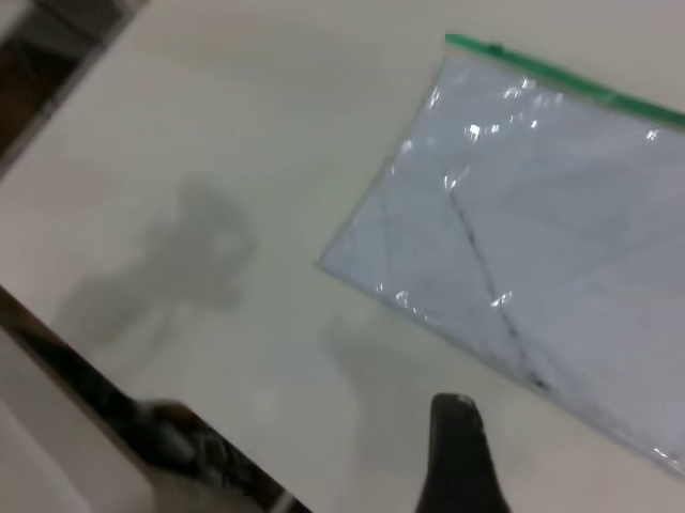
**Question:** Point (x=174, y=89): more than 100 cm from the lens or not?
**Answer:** no

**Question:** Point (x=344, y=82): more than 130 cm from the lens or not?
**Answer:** no

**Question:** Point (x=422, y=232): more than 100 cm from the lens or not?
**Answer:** no

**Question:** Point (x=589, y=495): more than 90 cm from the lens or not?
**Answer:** no

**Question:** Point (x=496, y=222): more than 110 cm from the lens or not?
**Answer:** no

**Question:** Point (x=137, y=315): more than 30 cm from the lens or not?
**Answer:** yes

